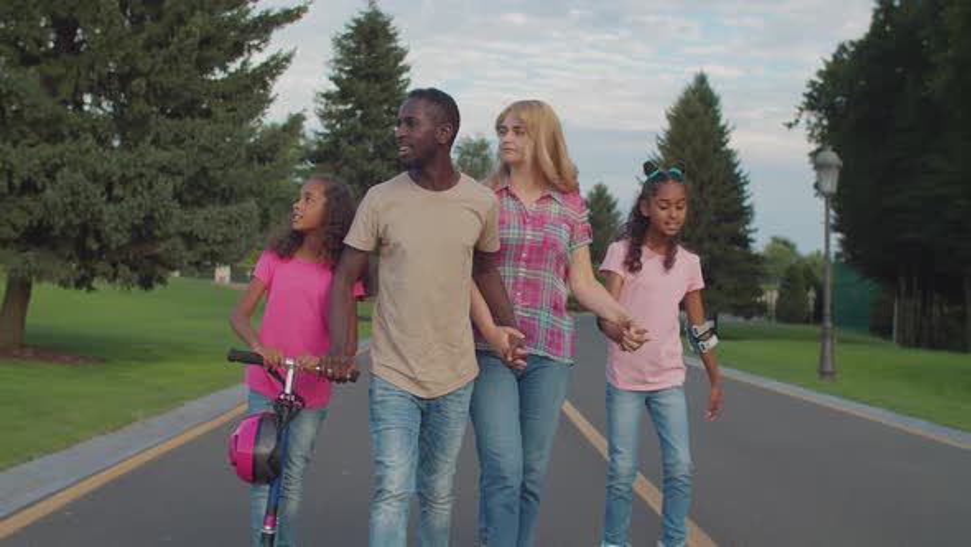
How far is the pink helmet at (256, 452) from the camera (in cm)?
422.7
